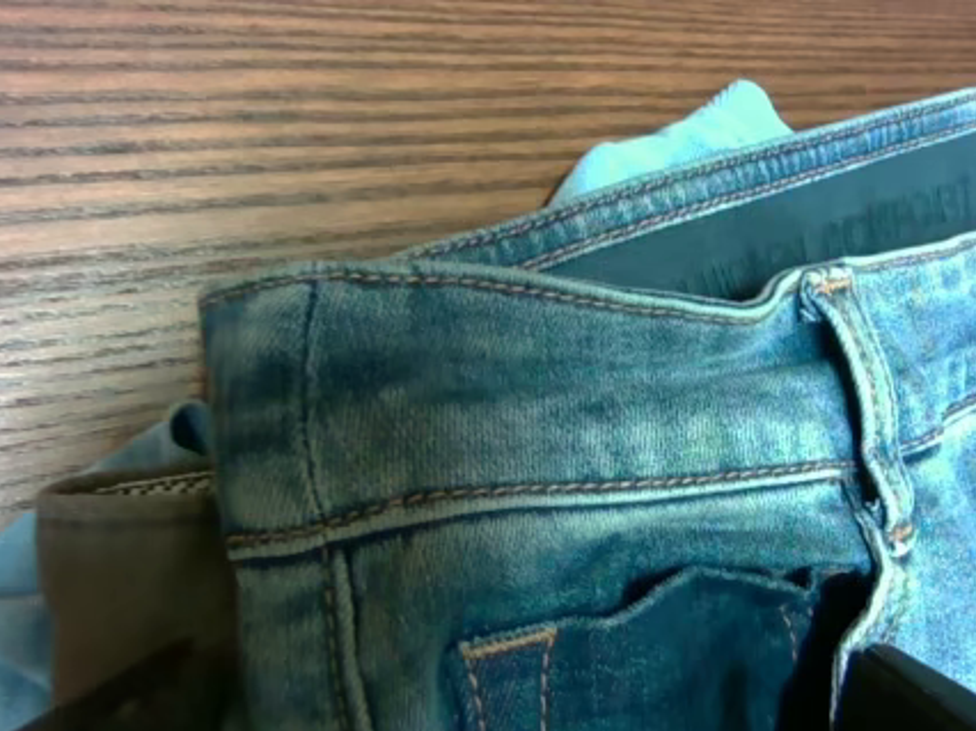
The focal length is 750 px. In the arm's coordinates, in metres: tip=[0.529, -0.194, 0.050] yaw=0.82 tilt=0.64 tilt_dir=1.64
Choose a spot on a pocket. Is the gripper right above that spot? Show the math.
Pocket: at (624, 702)
Going straight down, the gripper lands at: (526, 681)
Error right in the image ≈ 0.014 m
Error up in the image ≈ -0.005 m
Image right, in the arm's axes = (cos(yaw), sin(yaw)) = (cos(0.82), sin(0.82)) = (0.682, 0.731)
Image up, in the arm's axes = (-sin(yaw), cos(yaw)) = (-0.731, 0.682)
Move = error right × image right + error up × image up = 0.014 × (0.682, 0.731) + (-0.005) × (-0.731, 0.682) = (0.013, 0.007) m
Goal = tip + move = (0.529, -0.194) + (0.013, 0.007) = (0.542, -0.187) m
Length of the move = √(0.013² + 0.007²) = 0.015 m
Lined up (within 0.02 m)? 0.015 < 0.02, so yes
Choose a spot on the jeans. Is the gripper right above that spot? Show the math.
Jeans: at (814, 402)
Going straight down, the gripper lands at: (526, 681)
Error right in the image ≈ 0.053 m
Error up in the image ≈ 0.037 m
Image right, in the arm's axes = (cos(yaw), sin(yaw)) = (cos(0.82), sin(0.82)) = (0.682, 0.731)
Image up, in the arm's axes = (-sin(yaw), cos(yaw)) = (-0.731, 0.682)
Move = error right × image right + error up × image up = 0.053 × (0.682, 0.731) + 0.037 × (-0.731, 0.682) = (0.009, 0.064) m
Goal = tip + move = (0.529, -0.194) + (0.009, 0.064) = (0.538, -0.130) m
Length of the move = √(0.009² + 0.064²) = 0.065 m
Lined up (within 0.02 m)? 0.065 ≥ 0.02, so no
